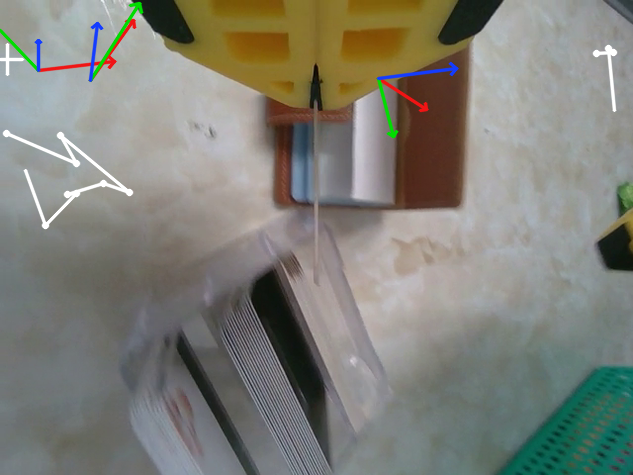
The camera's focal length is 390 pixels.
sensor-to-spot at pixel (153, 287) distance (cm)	18
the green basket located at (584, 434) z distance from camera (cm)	34
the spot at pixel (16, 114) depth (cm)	15
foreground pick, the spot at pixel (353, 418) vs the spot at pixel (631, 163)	spot at pixel (353, 418)
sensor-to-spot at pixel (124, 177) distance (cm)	17
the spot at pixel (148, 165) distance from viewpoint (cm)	18
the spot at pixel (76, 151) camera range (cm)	16
